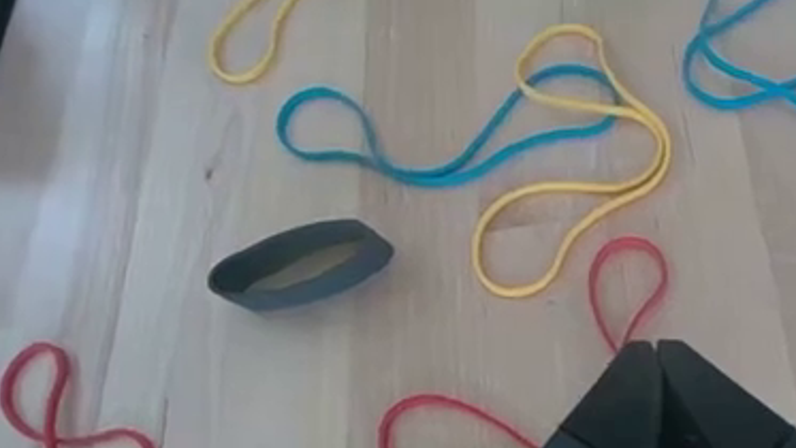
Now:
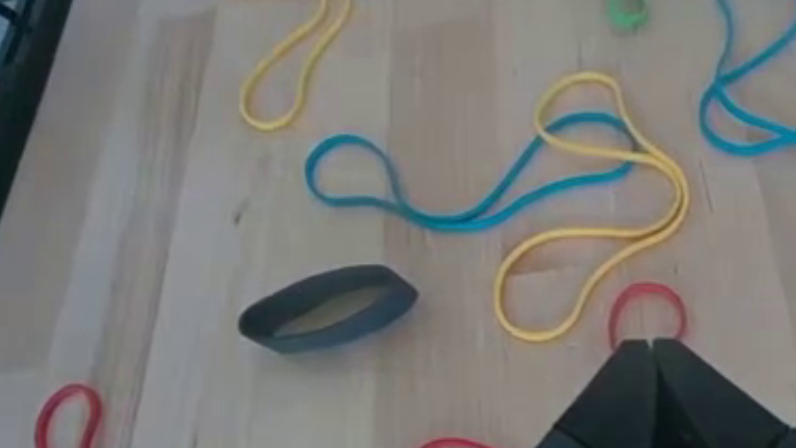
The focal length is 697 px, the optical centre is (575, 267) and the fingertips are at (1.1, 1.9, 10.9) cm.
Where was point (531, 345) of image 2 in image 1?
[510, 300]
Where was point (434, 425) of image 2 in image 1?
[410, 381]
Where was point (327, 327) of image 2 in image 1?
[300, 283]
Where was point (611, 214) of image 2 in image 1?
[592, 168]
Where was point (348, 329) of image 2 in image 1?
[323, 286]
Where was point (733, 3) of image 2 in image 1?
out of view
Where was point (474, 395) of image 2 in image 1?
[452, 351]
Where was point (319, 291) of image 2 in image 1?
[292, 247]
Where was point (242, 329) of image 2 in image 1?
[212, 286]
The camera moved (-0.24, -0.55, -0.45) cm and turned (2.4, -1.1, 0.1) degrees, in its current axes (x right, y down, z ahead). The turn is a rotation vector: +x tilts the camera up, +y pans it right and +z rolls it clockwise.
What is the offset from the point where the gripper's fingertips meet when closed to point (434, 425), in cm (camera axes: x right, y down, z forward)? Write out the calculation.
Match in image 1: (410, 381)
Lens distortion: small
With the camera's turn undone = (410, 381) rotated by (-2.4, 1.1, -0.1) degrees = (423, 411)
Parallax in y = 411 - 425 = -14 px
Pixels from centre = 411 - 267 = 144 px
Depth = (focal length × move down - pixels from centre × move ahead) / parallax = (697 × (-0.55) - 144 × (-0.45)) / (-14) = (-383.35 - (-64.8)) / (-14) = -318.55 / (-14) = 22.8 cm
Right of the camera = (x - centre x) × depth / focal length = (434 - 575) × 22.8 / 697 = -4.6 cm
Down from the camera = (y - centre y) × depth / focal length = (425 - 267) × 22.8 / 697 = 5.2 cm
Offset = (right, down, depth) - fingertips = (-4.6, 5.2, 22.8) - (1.1, 1.9, 10.9) = (-5.7, 3.3, 11.9) cm
Between the fingers? no
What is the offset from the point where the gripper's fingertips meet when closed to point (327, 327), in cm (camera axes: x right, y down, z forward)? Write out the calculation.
Match in image 1: (300, 283)
Lens distortion: small
With the camera's turn undone = (300, 283) rotated by (-2.4, 1.1, -0.1) degrees = (315, 312)
Parallax in y = 312 - 327 = -15 px
Pixels from centre = 312 - 267 = 45 px
Depth = (focal length × move down - pixels from centre × move ahead) / parallax = (697 × (-0.55) - 45 × (-0.45)) / (-15) = (-383.35 - (-20.25)) / (-15) = -363.1 / (-15) = 24.2 cm
Right of the camera = (x - centre x) × depth / focal length = (327 - 575) × 24.2 / 697 = -8.6 cm
Down from the camera = (y - centre y) × depth / focal length = (327 - 267) × 24.2 / 697 = 2.1 cm
Offset = (right, down, depth) - fingertips = (-8.6, 2.1, 24.2) - (1.1, 1.9, 10.9) = (-9.7, 0.2, 13.3) cm
Between the fingers? no
